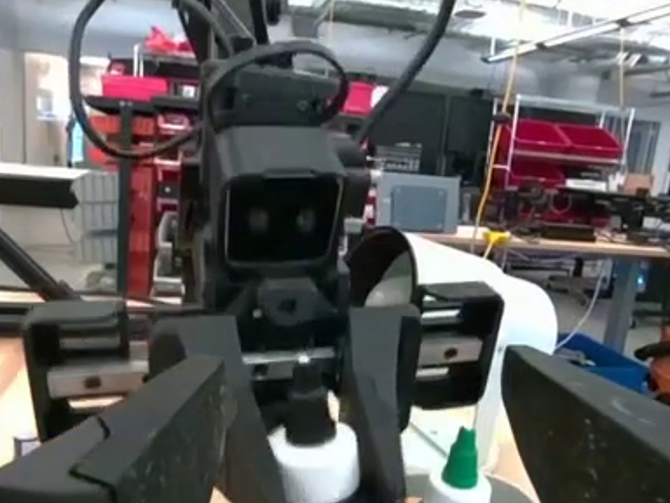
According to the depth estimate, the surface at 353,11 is 4.79 meters from the camera.
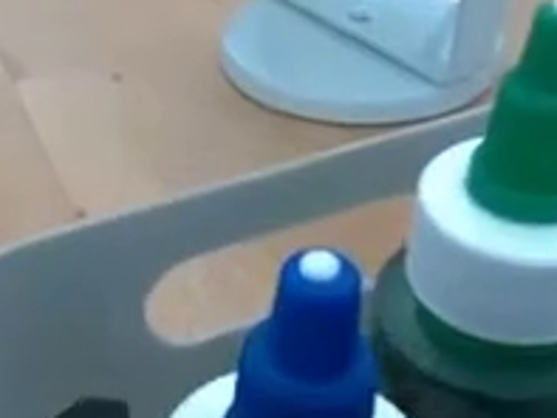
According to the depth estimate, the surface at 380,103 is 0.32 meters from the camera.
